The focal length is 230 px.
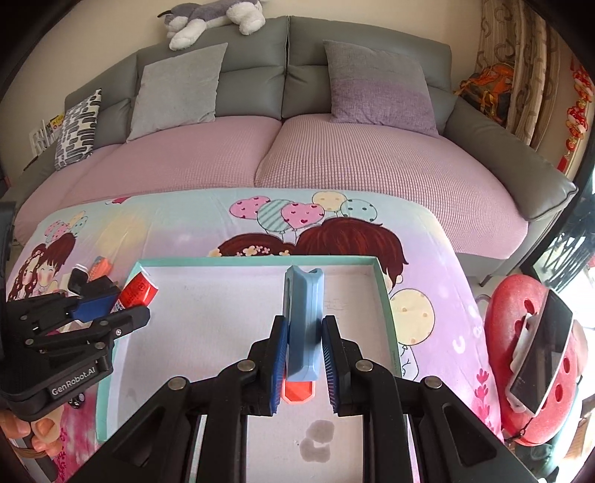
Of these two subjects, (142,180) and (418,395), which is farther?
(142,180)

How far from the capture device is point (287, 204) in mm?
347

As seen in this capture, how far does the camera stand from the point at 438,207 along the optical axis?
43.0 centimetres

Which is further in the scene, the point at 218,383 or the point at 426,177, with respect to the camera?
the point at 426,177

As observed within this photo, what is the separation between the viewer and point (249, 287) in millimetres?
249

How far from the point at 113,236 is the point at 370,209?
1.474 ft

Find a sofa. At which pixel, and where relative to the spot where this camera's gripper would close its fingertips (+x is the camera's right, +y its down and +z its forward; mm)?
[298, 156], offset (-9, -272, 341)

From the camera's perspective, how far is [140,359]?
19.0 cm

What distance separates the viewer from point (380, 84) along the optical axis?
1.857 feet

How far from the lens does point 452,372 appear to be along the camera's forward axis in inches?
7.09

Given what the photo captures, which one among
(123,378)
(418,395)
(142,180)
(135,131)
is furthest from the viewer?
(135,131)

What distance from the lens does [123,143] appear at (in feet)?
2.56

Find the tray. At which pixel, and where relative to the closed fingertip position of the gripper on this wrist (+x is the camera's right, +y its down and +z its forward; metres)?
[383,294], offset (0.081, -0.005, 0.088)

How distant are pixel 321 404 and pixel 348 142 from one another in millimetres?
555

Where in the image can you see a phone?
[536,353]

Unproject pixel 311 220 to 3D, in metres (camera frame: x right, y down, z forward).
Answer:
(0.013, -0.060, 0.321)

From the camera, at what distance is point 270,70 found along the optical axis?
682 millimetres

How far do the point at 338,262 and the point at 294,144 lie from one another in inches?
15.87

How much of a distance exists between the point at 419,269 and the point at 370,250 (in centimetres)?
6.8

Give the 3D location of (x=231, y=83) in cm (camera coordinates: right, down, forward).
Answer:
(-28.3, -72.0, 67.4)
